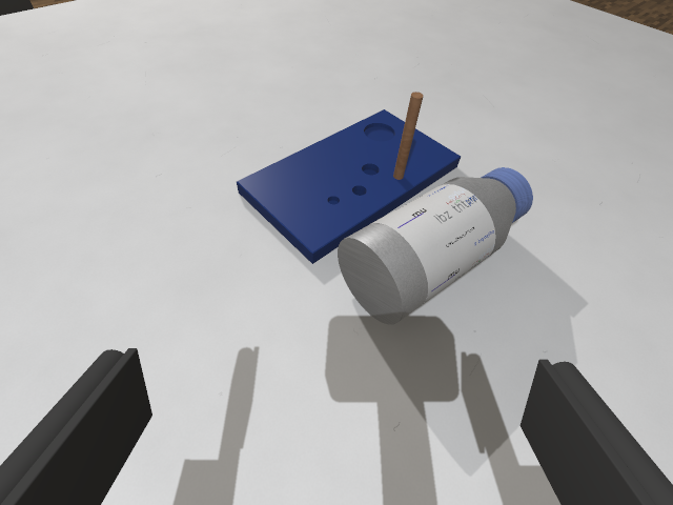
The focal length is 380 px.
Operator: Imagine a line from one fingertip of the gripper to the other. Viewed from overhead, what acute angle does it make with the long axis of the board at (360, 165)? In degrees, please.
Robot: About 44°
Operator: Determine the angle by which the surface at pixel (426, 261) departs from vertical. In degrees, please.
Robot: About 50°
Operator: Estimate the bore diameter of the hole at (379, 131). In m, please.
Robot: About 0.022 m
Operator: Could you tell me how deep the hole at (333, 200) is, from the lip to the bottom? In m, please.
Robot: About 0.003 m
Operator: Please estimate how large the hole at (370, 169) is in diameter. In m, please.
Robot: About 0.011 m
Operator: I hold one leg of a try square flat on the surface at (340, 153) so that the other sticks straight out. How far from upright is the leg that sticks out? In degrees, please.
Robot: About 0°
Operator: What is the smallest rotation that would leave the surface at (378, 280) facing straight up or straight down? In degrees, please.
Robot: About 90°
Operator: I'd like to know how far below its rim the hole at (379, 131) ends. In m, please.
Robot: About 0.003 m
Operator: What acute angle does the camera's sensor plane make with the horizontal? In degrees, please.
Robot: About 38°
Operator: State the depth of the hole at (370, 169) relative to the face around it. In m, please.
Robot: About 0.005 m
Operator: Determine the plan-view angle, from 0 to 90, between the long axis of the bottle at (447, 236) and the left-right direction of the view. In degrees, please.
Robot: About 37°
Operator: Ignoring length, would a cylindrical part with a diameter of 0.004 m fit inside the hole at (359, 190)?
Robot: Yes
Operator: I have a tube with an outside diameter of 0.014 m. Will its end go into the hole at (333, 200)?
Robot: No
